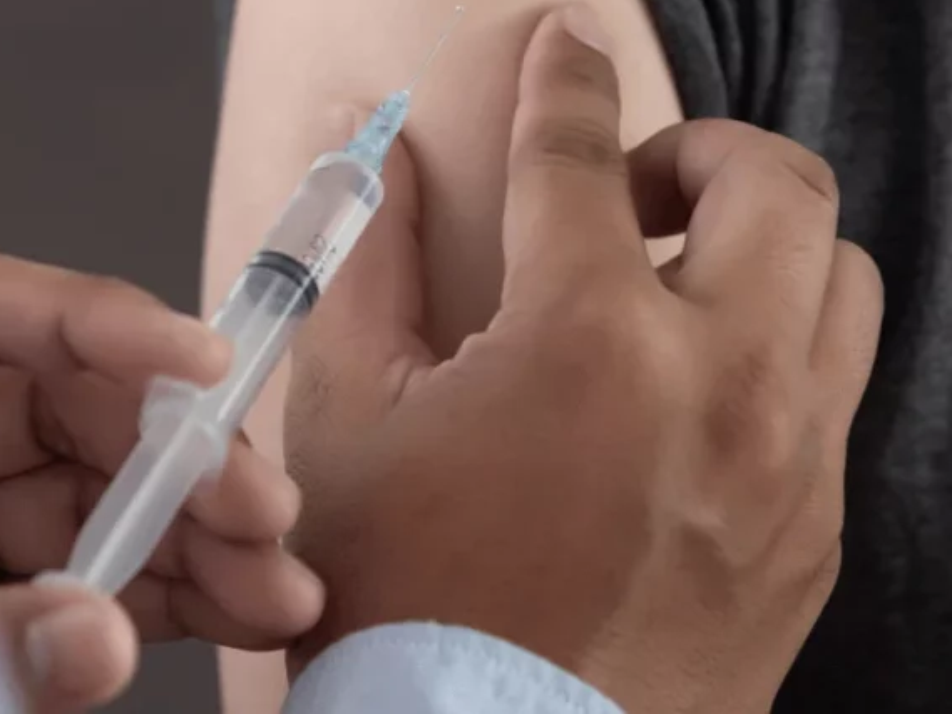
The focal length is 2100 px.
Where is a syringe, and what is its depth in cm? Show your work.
Pixel: (255, 341)
Edge pixels: (91, 582), (460, 12)
Apparent size = sqrt((460 - 91)^2 + (582 - 12)^2) = 679 px
True size: about 12.5 cm
Depth = focal length * true size / apparent size = 2100 * 12.5 / 679 = 38.7 cm
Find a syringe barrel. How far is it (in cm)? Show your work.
Pixel: (281, 286)
Edge pixels: (199, 420), (360, 163)
Apparent size = sqrt((360 - 199)^2 + (420 - 163)^2) = 303 px
True size: about 5.7 cm
Depth = focal length * true size / apparent size = 2100 * 5.7 / 303 = 39.5 cm
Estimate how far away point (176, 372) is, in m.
0.36
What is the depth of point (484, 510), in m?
0.36
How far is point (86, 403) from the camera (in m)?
0.40
